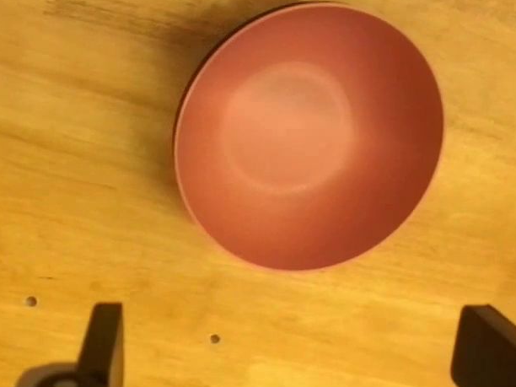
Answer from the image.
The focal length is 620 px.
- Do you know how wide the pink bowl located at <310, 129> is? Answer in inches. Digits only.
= 6.9
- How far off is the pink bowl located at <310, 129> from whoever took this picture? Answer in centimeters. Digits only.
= 45.7
